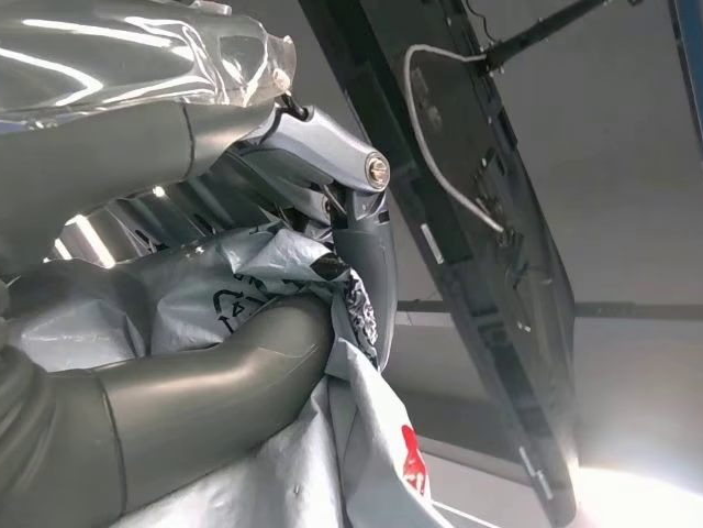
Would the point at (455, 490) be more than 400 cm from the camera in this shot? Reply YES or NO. NO.
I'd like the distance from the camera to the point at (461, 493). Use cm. The camera is 274.4 cm from the point at (461, 493).
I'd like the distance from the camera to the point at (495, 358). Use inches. About 25.2 in from the camera.
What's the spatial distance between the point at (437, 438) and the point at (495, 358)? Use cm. It's about 255.9 cm.
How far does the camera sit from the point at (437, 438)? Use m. Depth: 2.980 m.
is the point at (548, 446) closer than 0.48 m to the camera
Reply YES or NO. NO.
